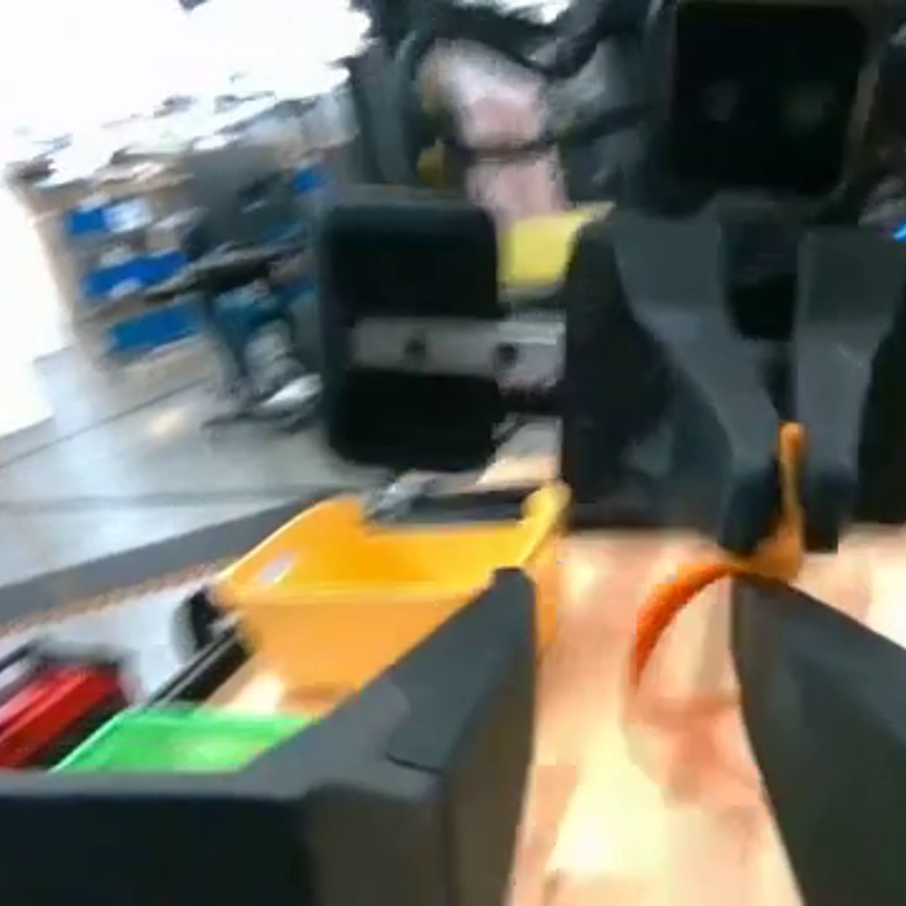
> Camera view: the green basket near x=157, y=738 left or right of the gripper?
Looks like left.
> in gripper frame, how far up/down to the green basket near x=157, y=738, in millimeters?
You'd move 224mm down.
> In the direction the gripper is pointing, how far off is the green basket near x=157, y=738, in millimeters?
Looks like 248mm.
